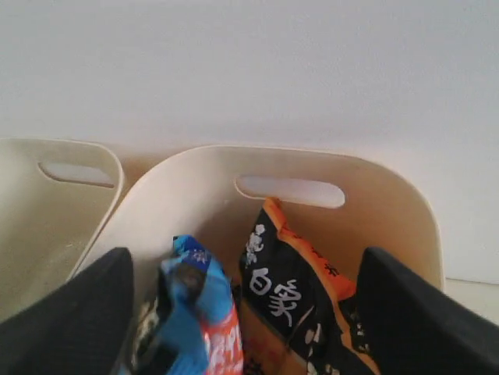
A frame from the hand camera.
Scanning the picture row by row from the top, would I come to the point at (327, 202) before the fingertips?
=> yes
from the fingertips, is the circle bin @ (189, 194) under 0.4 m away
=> yes
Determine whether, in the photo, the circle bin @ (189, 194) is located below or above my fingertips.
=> above
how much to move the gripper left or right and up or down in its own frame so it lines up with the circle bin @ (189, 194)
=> 0.038 m left and 0.034 m down
